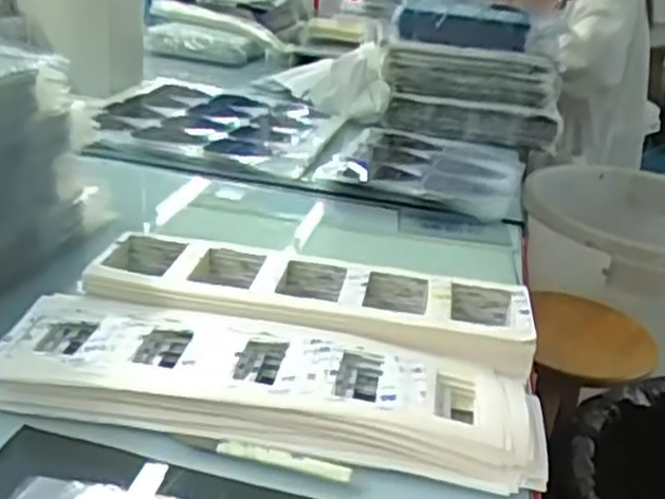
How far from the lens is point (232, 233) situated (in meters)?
0.854

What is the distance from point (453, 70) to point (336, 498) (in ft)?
3.508

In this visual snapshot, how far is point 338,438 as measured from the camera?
1.488 feet

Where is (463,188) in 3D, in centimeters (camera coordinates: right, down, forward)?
(15.1, -7.0, 90.9)

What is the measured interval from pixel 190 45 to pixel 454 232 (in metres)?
1.021

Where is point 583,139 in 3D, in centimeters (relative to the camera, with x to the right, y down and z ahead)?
(75.1, -33.1, 235.5)

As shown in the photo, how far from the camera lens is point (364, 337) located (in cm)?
53.1

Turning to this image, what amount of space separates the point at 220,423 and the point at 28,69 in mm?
328

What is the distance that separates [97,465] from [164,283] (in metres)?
0.161

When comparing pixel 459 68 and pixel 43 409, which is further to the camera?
pixel 459 68

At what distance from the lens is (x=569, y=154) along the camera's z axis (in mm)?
2310

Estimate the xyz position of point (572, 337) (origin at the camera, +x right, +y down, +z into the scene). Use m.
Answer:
(0.446, 0.164, 1.462)

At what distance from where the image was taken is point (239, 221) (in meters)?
0.836

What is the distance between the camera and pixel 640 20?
2.432m

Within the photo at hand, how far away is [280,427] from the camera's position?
45.9 centimetres

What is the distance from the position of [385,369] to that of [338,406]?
57 mm

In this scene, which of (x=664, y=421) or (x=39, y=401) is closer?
(x=39, y=401)

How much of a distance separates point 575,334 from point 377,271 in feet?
3.161

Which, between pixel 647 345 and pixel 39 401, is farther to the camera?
pixel 647 345

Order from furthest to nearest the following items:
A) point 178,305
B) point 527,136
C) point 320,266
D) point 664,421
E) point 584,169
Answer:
point 584,169
point 527,136
point 664,421
point 320,266
point 178,305

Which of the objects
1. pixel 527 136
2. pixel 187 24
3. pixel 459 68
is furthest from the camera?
pixel 187 24

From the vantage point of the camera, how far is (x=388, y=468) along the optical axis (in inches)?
17.80

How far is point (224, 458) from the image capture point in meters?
0.450
